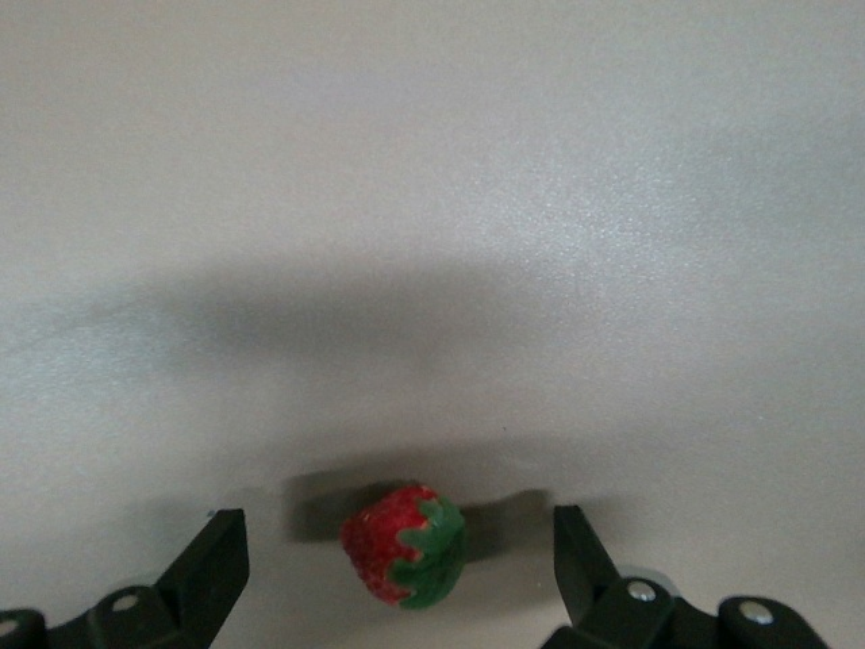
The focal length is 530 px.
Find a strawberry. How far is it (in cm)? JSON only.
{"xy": [403, 544], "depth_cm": 13.8}
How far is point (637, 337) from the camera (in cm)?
15.3
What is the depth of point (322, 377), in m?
0.156
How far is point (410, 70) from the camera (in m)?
0.147
